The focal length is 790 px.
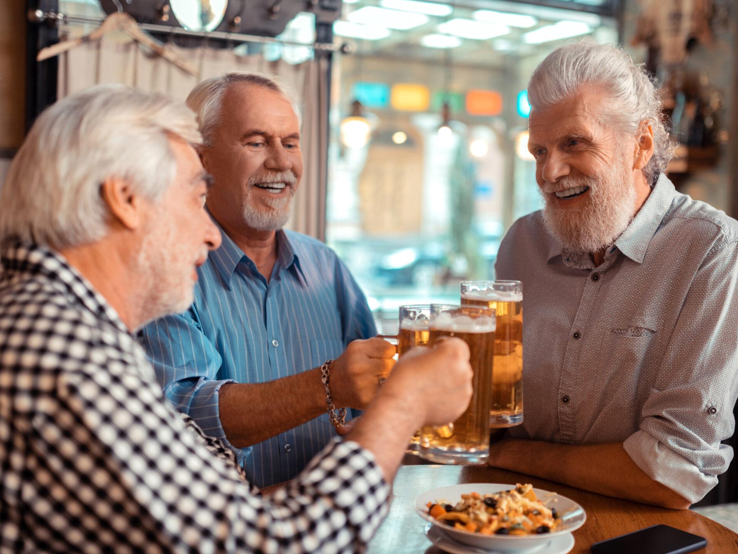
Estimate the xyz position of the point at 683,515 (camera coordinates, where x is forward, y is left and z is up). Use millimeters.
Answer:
(1601, -636, -482)

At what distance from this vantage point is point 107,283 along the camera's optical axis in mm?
1114

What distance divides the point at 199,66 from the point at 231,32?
0.29 metres

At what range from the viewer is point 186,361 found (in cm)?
184

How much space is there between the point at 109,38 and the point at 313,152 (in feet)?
3.87

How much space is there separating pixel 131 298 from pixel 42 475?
1.04 feet

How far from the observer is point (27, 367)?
0.91 m

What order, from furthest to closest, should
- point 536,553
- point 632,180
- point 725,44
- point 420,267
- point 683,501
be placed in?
point 420,267
point 725,44
point 632,180
point 683,501
point 536,553

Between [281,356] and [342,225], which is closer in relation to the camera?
[281,356]

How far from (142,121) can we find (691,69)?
471cm

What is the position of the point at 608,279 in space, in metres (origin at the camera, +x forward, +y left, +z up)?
(1.91, -0.58, -0.01)

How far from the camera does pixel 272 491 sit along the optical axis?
66.2 inches

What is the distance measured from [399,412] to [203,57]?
3.24 metres

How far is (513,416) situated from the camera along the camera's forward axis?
4.90 feet

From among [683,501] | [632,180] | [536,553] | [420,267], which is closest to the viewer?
[536,553]

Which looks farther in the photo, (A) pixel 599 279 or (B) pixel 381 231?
(B) pixel 381 231

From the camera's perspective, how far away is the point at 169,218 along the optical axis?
1157 mm

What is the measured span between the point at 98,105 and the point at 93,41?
2.95 m

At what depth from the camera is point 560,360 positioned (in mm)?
1926

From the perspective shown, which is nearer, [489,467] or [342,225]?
[489,467]

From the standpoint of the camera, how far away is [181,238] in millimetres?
1183

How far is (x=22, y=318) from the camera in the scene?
0.95 m

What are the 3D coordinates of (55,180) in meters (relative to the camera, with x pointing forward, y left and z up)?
(1.06, 0.42, 0.13)
